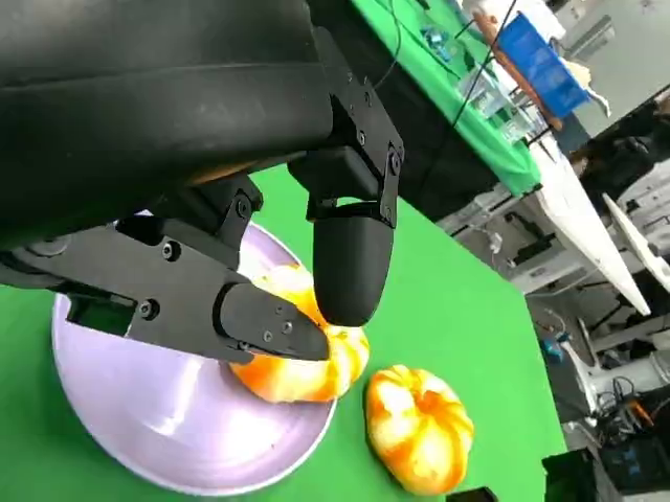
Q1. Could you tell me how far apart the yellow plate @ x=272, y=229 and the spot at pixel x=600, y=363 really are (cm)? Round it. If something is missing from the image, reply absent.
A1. absent

